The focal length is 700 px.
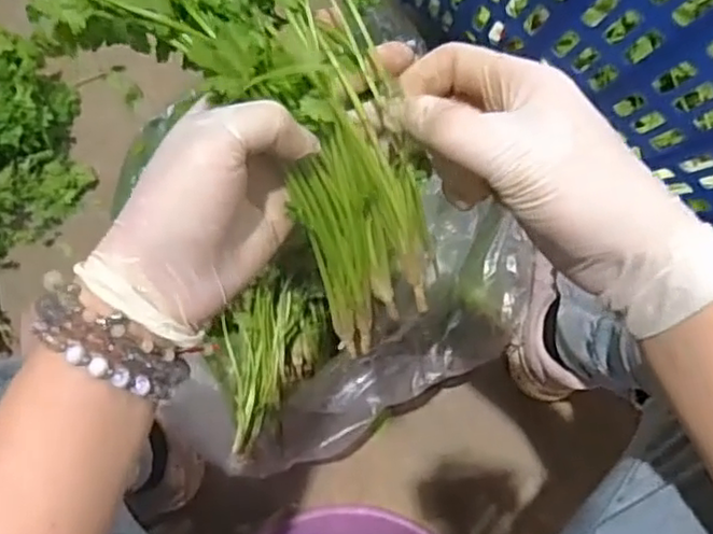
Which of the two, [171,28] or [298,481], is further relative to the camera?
[298,481]

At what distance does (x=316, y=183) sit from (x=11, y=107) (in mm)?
503

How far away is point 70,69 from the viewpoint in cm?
77.8

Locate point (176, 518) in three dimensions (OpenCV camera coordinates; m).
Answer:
(-0.190, 0.264, 0.743)

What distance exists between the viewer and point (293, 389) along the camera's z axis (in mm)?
708

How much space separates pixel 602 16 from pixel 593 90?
0.254 ft

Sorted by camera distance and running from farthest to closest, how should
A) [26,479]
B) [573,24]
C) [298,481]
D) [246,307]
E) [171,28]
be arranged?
1. [298,481]
2. [246,307]
3. [573,24]
4. [171,28]
5. [26,479]

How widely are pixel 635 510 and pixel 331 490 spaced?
0.416m

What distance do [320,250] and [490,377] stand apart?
0.512 metres

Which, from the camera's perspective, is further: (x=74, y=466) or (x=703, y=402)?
(x=703, y=402)

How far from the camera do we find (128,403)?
11.34 inches

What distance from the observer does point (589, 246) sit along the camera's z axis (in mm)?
288

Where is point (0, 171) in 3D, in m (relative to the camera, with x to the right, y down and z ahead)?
(-0.381, -0.102, 0.724)

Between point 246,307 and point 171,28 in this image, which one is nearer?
point 171,28

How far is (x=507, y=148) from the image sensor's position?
276 millimetres

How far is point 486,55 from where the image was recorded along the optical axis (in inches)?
12.10

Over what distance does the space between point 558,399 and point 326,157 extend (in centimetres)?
54.9

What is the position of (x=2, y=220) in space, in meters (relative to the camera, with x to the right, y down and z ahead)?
(-0.380, -0.050, 0.729)

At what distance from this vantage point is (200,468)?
0.736 meters

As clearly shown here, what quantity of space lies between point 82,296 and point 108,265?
0.055 ft

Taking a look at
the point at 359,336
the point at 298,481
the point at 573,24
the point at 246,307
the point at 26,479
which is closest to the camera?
the point at 26,479

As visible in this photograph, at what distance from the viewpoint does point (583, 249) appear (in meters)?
0.290

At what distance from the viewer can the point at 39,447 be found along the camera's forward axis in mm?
265
